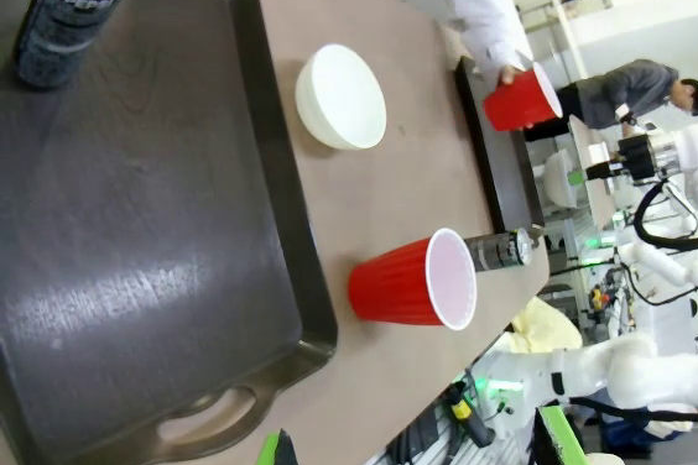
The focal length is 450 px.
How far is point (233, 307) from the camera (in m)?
0.33
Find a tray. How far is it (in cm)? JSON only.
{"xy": [163, 287], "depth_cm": 28.5}
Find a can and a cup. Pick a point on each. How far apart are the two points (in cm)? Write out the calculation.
Can: at (501, 250), depth ≈ 58.8 cm
Cup: at (418, 283), depth ≈ 39.2 cm
Difference across the image ≈ 12.5 cm
Depth difference = 58.8 - 39.2 = 19.6 cm
Total distance = √(difference across the image² + depth difference²) = √(12.5² + 19.6²) = 23.2 cm
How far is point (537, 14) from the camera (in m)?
3.85
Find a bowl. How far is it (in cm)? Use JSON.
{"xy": [339, 94], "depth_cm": 41.7}
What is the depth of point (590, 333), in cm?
244.9
